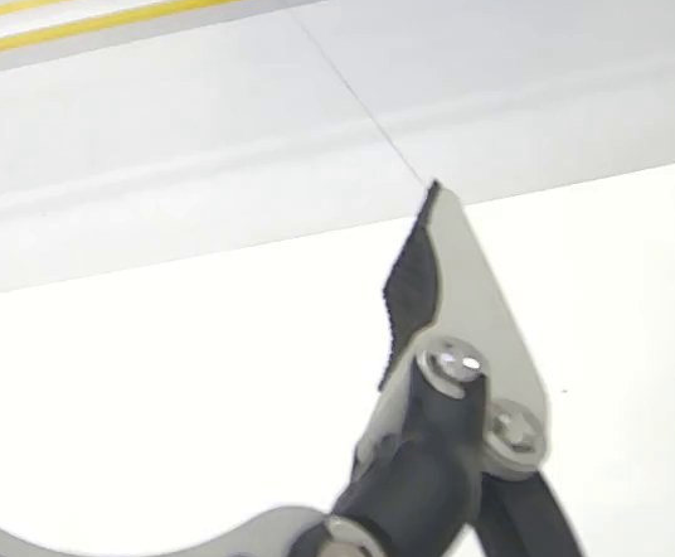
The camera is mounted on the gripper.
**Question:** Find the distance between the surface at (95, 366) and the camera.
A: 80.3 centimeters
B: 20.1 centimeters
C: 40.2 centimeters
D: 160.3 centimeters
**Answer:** C

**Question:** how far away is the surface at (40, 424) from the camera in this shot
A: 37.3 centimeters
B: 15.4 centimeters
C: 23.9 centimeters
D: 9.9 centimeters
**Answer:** A

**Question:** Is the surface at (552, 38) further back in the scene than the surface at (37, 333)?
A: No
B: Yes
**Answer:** B

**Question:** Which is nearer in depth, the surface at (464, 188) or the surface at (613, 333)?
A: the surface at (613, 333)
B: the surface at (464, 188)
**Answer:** A

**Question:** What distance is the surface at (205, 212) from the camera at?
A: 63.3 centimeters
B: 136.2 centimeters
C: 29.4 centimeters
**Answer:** B

